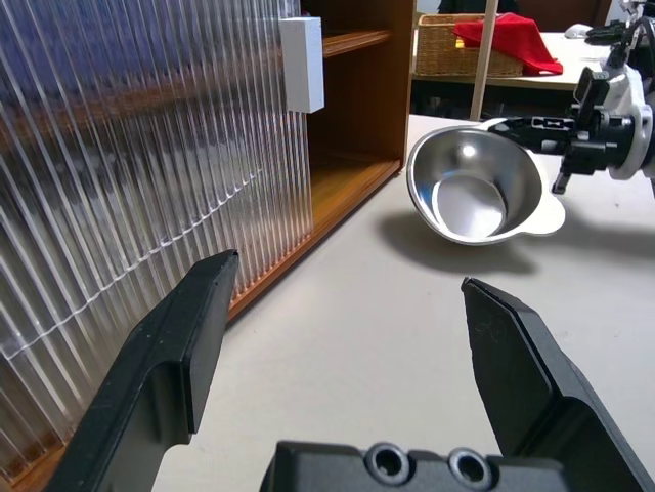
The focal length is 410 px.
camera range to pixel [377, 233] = 40 centimeters
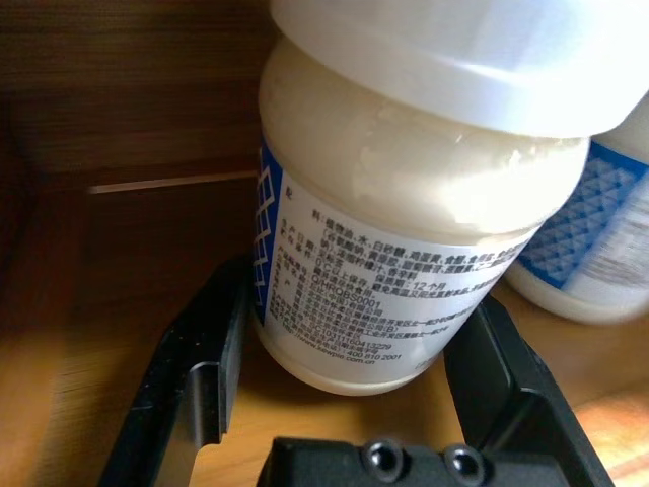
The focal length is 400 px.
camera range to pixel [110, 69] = 13 centimeters
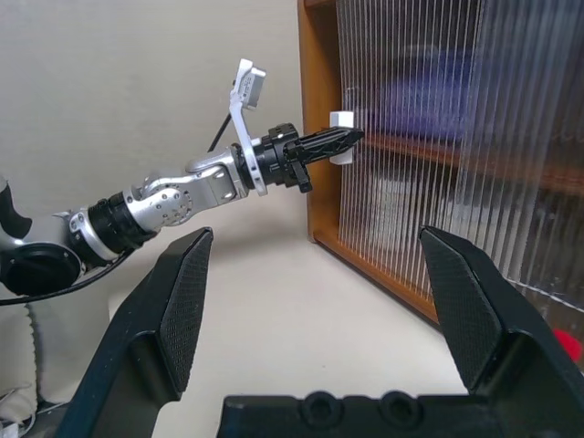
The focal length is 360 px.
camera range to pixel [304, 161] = 36 centimeters
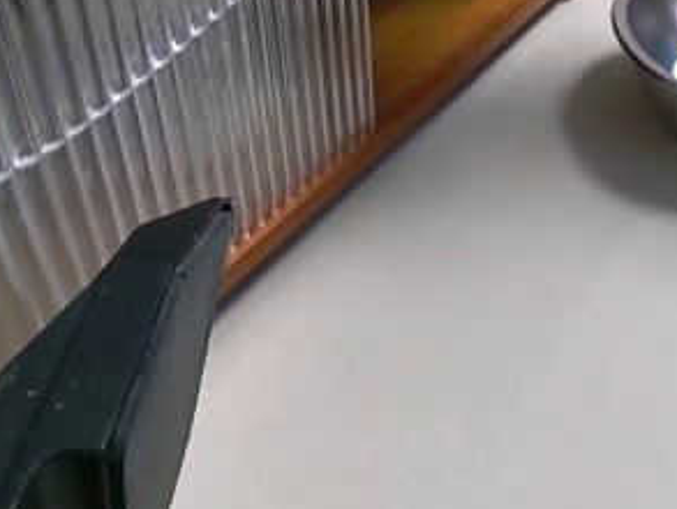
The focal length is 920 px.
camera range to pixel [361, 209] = 35 centimeters
